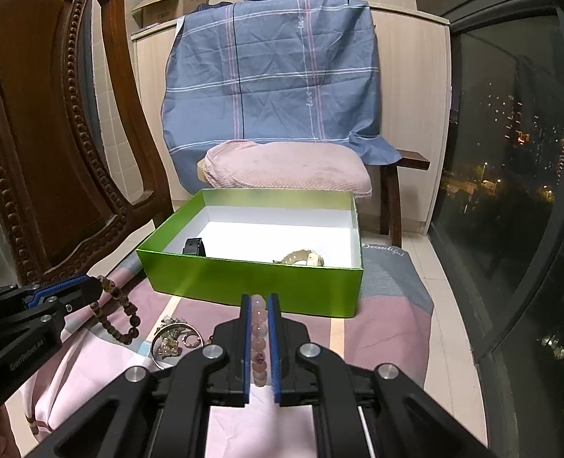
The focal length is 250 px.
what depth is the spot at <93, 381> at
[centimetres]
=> 18.0
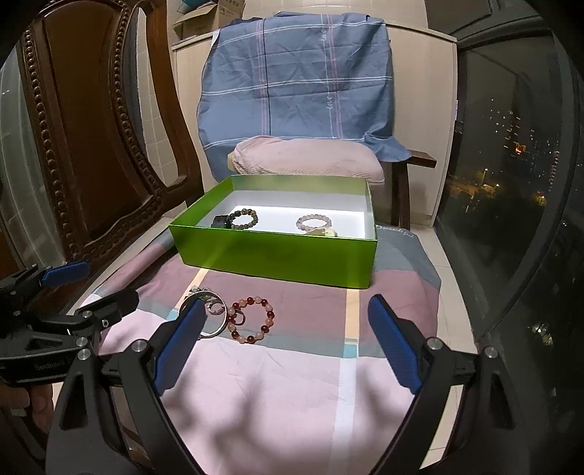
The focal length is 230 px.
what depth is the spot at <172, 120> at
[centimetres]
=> 33.1
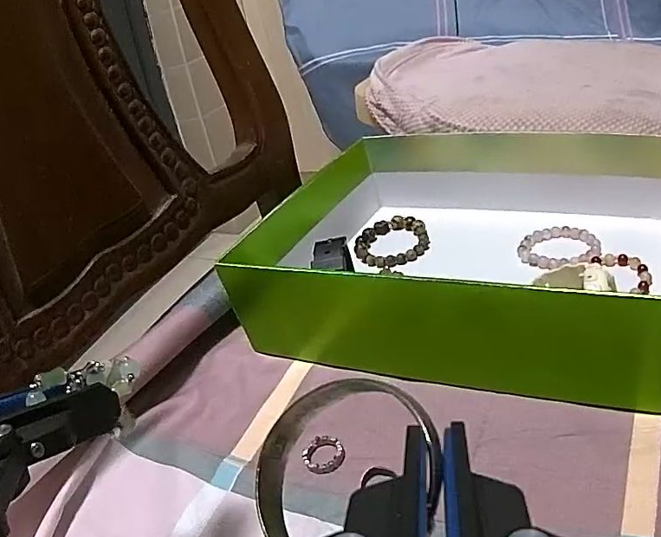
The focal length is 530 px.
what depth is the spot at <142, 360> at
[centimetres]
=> 32.8
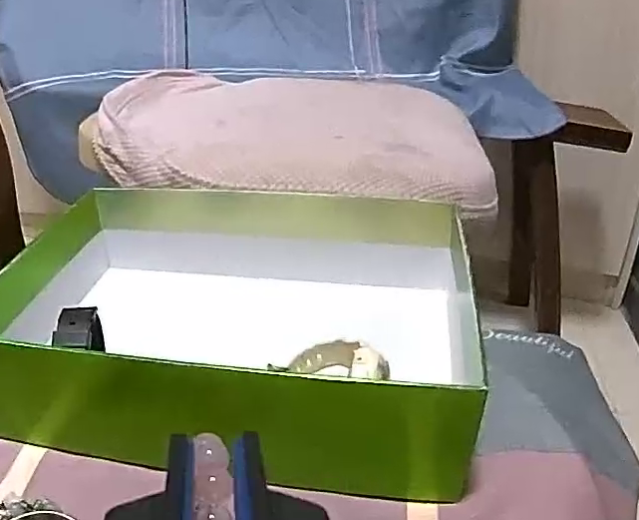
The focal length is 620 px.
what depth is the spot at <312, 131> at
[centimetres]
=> 55.6
